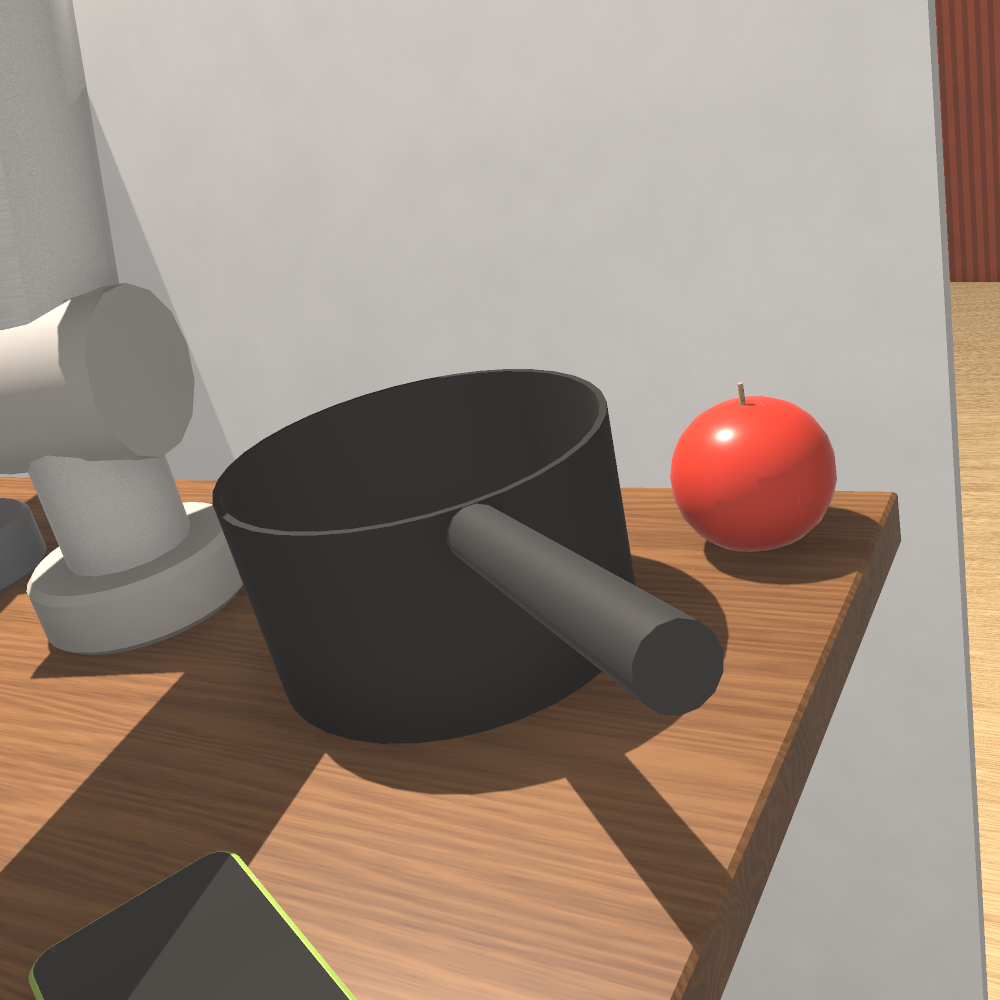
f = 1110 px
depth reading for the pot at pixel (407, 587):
0.403 meters
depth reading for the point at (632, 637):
0.239 meters
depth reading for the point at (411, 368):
0.774 meters
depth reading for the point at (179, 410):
0.569 meters
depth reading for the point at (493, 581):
0.343 meters
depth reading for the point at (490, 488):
0.562 meters
